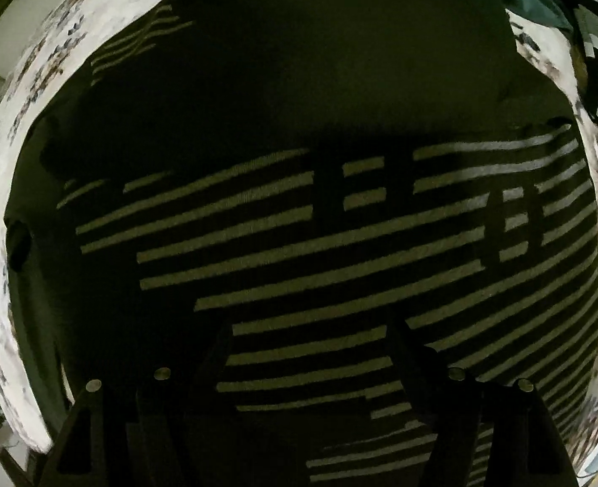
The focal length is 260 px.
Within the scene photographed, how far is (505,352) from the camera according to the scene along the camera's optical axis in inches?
3.87

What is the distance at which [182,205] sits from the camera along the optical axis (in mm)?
116

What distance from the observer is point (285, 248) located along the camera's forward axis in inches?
4.39

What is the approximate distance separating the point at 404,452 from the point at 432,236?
4.79 inches

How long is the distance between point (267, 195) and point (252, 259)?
28 mm

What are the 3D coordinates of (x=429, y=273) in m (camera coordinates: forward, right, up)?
(0.105, 0.058, -0.013)

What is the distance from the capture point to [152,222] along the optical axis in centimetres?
11.8

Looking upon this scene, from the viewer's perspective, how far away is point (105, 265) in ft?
0.40

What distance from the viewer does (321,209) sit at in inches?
4.32

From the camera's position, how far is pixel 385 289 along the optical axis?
108 mm

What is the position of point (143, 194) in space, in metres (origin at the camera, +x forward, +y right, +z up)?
(0.118, -0.082, 0.026)

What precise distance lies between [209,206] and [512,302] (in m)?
0.16

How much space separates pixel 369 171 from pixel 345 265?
0.138 ft

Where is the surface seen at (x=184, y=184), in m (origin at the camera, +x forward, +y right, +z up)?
(0.116, -0.056, 0.028)

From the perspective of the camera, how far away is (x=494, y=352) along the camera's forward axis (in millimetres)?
100

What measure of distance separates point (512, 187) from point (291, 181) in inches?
4.40

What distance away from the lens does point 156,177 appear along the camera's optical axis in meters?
0.12

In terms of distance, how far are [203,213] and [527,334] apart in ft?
0.60
